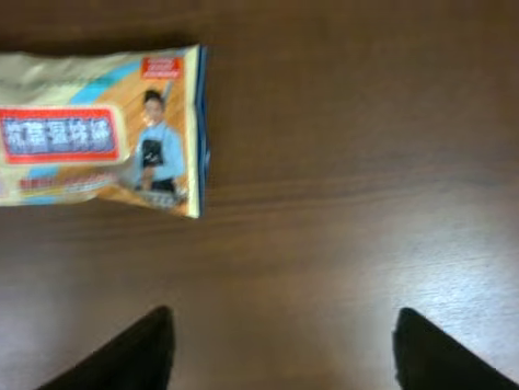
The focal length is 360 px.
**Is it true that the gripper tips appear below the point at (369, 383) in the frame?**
no

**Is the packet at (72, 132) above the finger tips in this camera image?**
yes

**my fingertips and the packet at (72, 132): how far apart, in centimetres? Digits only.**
25.5

